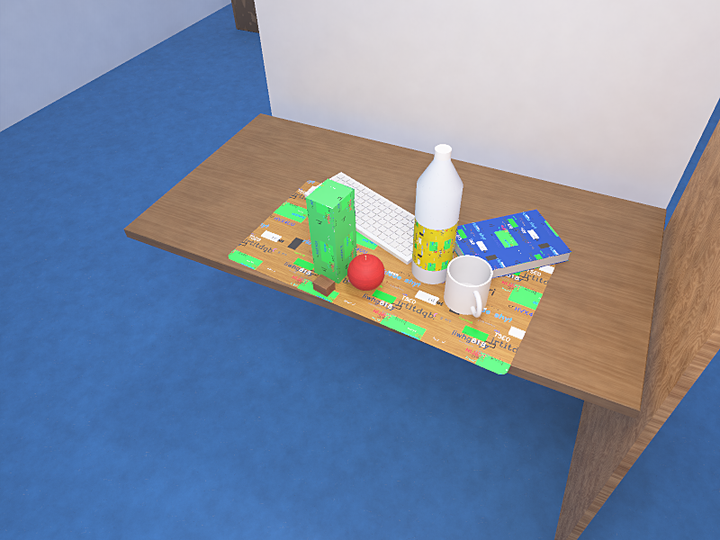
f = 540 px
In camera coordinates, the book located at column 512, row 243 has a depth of 1.21 meters.
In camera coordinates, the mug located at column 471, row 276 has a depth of 1.14 meters.
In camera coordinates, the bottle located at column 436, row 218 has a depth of 1.03 meters.
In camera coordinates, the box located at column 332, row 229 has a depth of 1.06 meters.
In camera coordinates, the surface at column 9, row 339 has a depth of 2.08 meters.
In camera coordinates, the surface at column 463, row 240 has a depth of 1.22 meters.
